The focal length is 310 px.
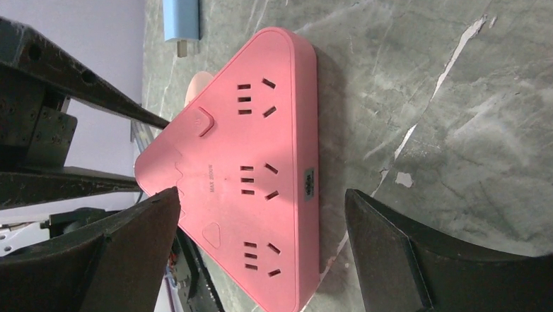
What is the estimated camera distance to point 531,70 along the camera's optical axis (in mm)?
90

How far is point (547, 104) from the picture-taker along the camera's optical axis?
88 mm

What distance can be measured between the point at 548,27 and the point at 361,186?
0.09m

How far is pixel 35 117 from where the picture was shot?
0.18m

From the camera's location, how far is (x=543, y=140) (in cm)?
9.0

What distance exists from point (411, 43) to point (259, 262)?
12.7 centimetres

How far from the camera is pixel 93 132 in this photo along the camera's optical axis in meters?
0.61

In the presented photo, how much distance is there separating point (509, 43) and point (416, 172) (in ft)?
0.17

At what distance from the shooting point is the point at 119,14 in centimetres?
51.3

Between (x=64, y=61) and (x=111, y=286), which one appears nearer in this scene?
(x=111, y=286)

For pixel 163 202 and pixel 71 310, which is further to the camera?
pixel 163 202

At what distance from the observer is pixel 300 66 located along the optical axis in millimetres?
145

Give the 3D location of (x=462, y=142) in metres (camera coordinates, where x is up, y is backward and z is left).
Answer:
(0.005, -0.108, -0.066)

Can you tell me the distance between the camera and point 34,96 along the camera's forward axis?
0.576 ft

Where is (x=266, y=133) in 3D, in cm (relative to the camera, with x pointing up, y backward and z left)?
(1.1, -15.3, 0.5)

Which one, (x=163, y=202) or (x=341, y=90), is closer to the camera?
(x=163, y=202)

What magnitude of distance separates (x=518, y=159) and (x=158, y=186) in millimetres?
180

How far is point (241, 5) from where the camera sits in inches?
9.07

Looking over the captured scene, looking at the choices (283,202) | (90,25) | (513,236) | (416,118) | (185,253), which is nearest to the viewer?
(513,236)

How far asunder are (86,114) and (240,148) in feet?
1.81

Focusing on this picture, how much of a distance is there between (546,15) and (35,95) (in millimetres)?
235

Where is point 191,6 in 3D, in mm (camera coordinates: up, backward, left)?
(143, -292, 81)

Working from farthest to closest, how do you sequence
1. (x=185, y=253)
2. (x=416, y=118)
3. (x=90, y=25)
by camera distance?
(x=90, y=25), (x=185, y=253), (x=416, y=118)
